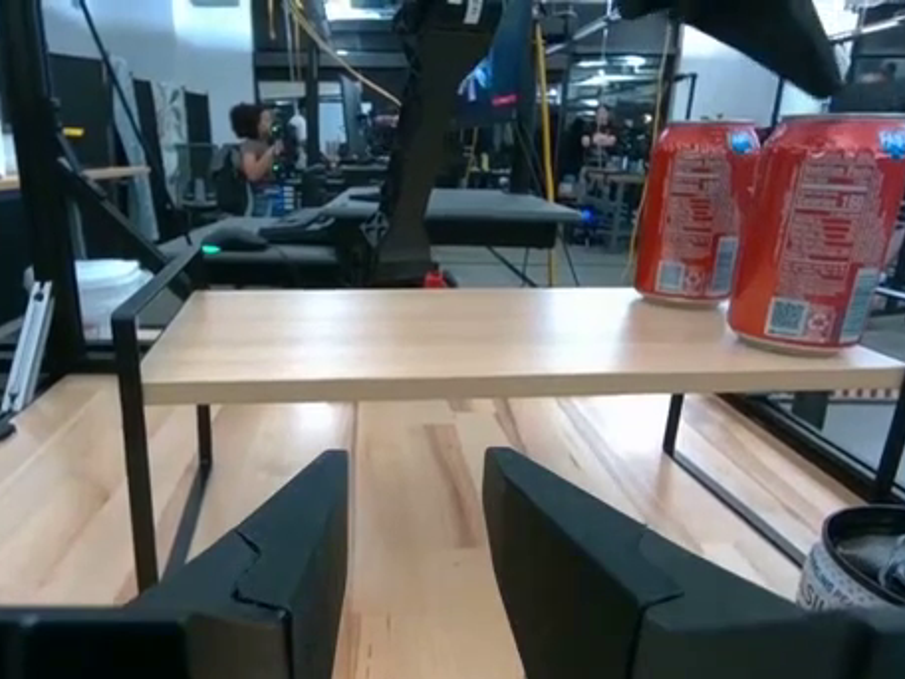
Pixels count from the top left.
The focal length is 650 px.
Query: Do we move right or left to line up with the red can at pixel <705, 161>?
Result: Right
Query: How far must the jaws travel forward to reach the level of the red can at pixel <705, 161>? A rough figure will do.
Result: 30 centimeters
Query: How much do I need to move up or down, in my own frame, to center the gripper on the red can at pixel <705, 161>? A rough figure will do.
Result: 3 centimeters up
